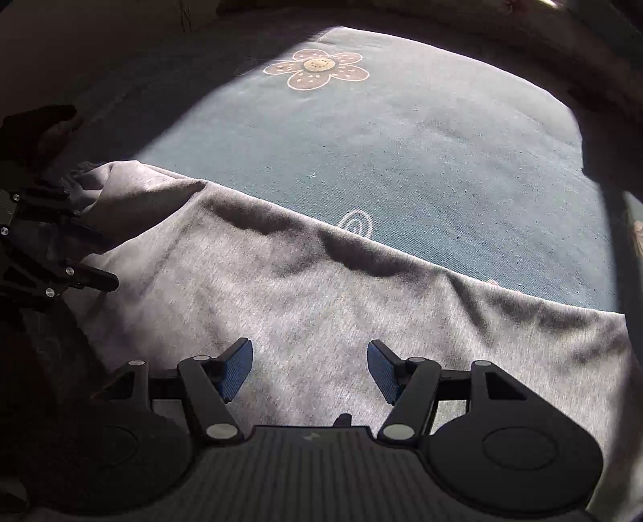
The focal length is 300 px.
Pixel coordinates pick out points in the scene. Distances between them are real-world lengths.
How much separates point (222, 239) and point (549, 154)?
396 mm

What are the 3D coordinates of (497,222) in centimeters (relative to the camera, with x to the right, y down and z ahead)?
(16.7, -4.8, 22.8)

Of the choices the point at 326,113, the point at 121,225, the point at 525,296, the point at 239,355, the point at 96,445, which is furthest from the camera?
the point at 326,113

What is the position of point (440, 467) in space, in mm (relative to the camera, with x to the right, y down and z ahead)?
(24, 36, 44)

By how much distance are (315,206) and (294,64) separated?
33.7 cm

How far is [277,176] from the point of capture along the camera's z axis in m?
0.27

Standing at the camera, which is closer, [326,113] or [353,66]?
[326,113]

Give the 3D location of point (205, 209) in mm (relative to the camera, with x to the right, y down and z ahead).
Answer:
(-95, -60, 256)

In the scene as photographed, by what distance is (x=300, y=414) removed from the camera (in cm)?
17.3

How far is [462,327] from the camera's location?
18.3 centimetres

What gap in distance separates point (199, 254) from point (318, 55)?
425mm

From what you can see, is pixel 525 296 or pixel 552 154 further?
pixel 552 154

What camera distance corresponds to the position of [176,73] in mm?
473

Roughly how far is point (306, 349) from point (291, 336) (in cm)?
1.3

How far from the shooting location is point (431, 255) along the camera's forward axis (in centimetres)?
21.7

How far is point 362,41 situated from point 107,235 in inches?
21.57

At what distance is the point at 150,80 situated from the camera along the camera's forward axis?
19.25 inches

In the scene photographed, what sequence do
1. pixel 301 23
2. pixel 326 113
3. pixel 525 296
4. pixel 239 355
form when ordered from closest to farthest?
pixel 239 355 → pixel 525 296 → pixel 326 113 → pixel 301 23

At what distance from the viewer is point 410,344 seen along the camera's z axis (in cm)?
18.4

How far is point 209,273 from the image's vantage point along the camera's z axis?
22.7 centimetres

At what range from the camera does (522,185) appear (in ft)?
0.80

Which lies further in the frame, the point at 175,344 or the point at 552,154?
the point at 552,154

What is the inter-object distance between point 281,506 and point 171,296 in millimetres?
217
